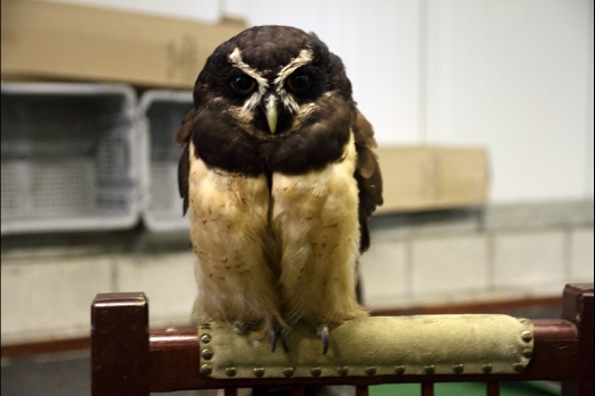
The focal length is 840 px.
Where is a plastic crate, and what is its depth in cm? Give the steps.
Location: (162, 158)
Opposite edges: (162, 230), (163, 90)
Size in pixels = √((163 − 162)² + (230 − 90)²) = 140 px
True size ≈ 35.2 cm
Distance from the camera = focal length × true size / size in pixels = 840 × 35.2 / 140 = 211.2 cm
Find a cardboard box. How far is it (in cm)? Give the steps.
Location: (433, 177)
Opposite edges: (383, 179), (487, 176)
Size in pixels = √((487 − 383)² + (179 − 176)²) = 104 px
True size ≈ 28.4 cm
Distance from the camera = focal length × true size / size in pixels = 840 × 28.4 / 104 = 229.4 cm
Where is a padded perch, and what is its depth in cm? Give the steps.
Location: (375, 348)
Opposite edges: (201, 357), (532, 342)
Size in pixels = √((532 − 201)² + (357 − 342)²) = 331 px
True size ≈ 40.4 cm
Distance from the camera = focal length × true size / size in pixels = 840 × 40.4 / 331 = 102.5 cm
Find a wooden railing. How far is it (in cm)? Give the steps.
Location: (179, 355)
Opposite edges: (94, 355), (591, 352)
Size in pixels = √((591 − 94)² + (355 − 352)²) = 497 px
True size ≈ 58.1 cm
Distance from the camera = focal length × true size / size in pixels = 840 × 58.1 / 497 = 98.2 cm
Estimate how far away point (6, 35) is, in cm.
174.4
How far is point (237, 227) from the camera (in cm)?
104.7
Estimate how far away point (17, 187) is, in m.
1.986
